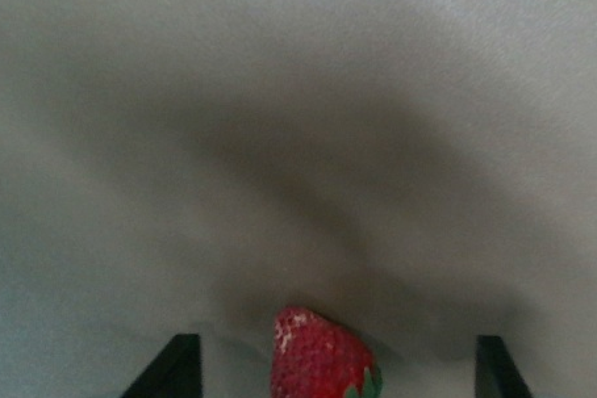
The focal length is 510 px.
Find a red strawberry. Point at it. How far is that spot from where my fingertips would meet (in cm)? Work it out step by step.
Where the fingertips would meet: pixel (339, 350), depth: about 16.4 cm
Red strawberry: pixel (324, 375), depth: about 13.8 cm
Forward = object depth - fingertip depth = 13.8 - 16.4 = -2.6 cm
Right of the fingertips: about -0.2 cm
Down from the fingertips: about -0.3 cm
Straight-line distance = sqrt(forward^2 + right^2 + down^2) = sqrt((-2.6)^2 + (-0.2)^2 + (-0.3)^2) = 2.6 cm
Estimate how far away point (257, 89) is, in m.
0.130
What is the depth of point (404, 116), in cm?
13.4
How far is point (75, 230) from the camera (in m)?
0.139
